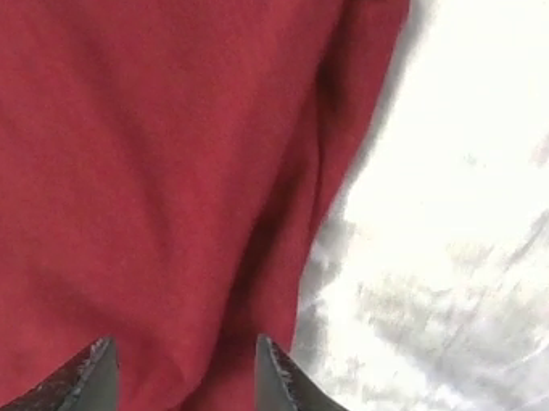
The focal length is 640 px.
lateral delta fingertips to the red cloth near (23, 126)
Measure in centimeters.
left: 5.6 cm

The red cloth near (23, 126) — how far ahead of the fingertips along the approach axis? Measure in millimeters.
91 mm

